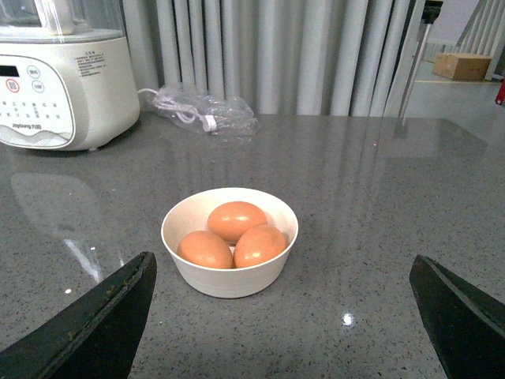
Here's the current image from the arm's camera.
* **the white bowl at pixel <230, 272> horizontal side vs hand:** Left.
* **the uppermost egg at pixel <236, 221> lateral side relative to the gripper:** Left.
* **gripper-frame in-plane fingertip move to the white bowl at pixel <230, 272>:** 2.5cm left, then 9.4cm down.
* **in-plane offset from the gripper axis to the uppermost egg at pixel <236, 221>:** 2.4cm left, then 10.0cm down.
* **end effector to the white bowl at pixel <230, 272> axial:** 9.3cm.
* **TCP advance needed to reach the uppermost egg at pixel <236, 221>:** 16.5cm.
